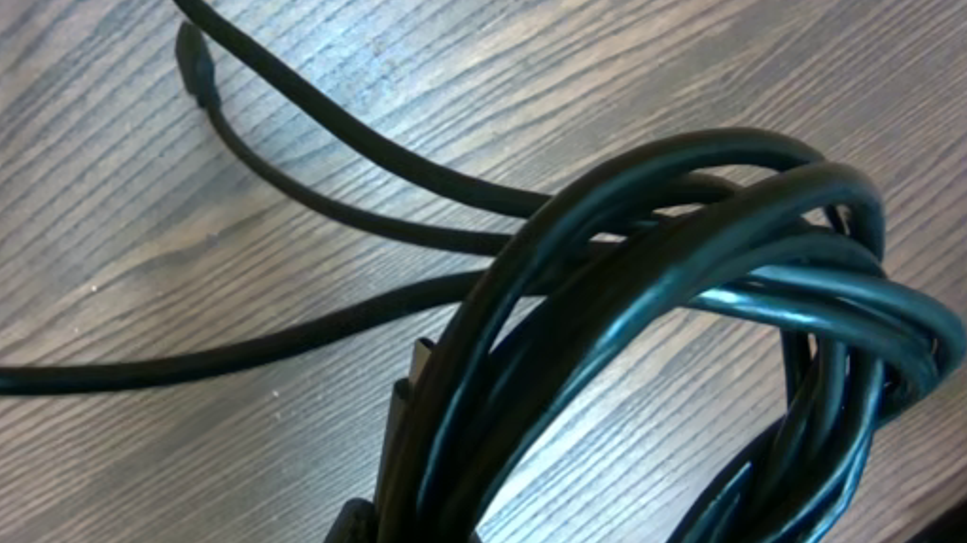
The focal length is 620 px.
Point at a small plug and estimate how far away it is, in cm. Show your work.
Pixel: (195, 61)
Endpoints: (182, 23), (210, 107)
Size in the image = √((210 - 182)² + (107 - 23)²) = 89 px
True size ≈ 3.3 cm
Depth = focal length × true size / size in the image = 620 × 3.3 / 89 = 23.0 cm
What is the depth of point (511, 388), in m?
0.084
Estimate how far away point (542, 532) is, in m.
0.317
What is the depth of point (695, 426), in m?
0.319
